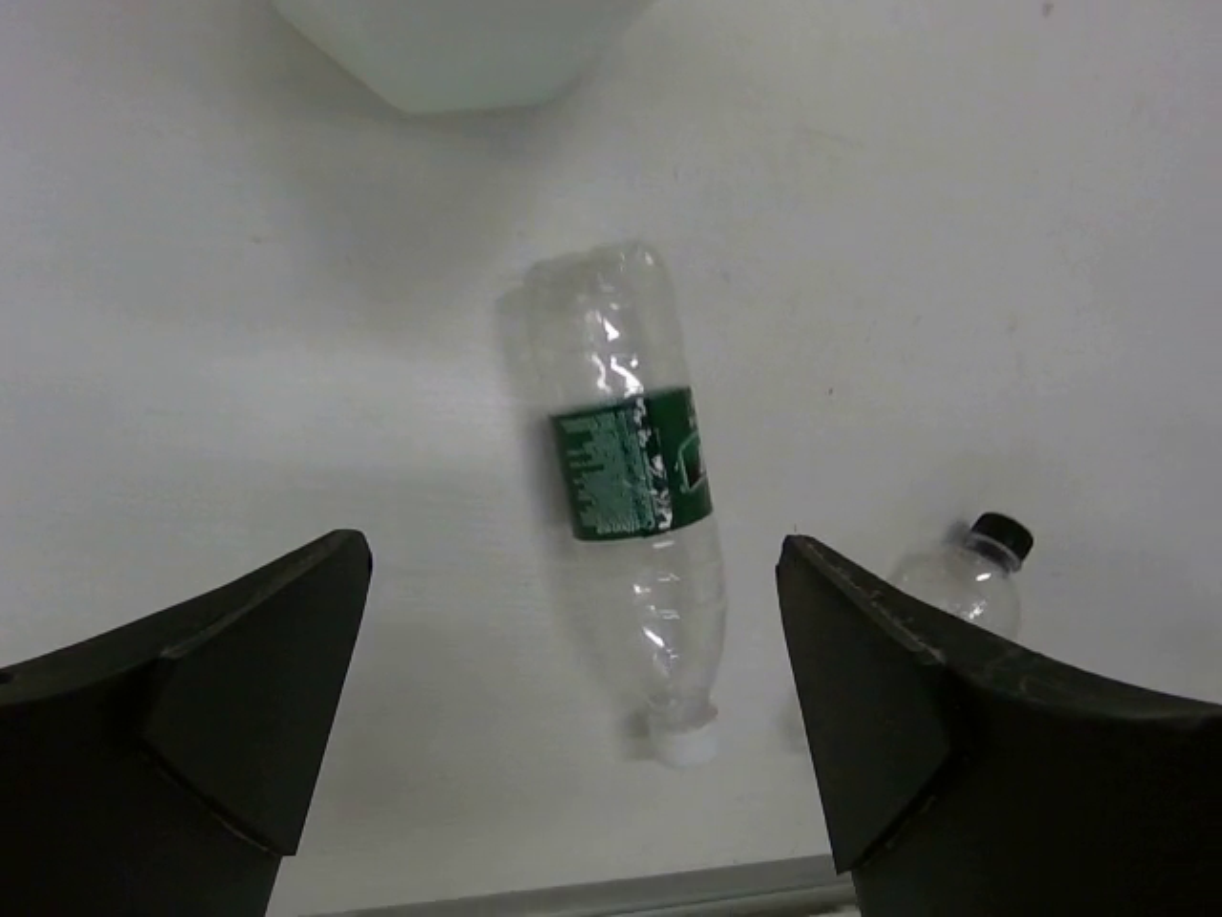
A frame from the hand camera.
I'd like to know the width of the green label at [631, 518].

About 0.056 m.

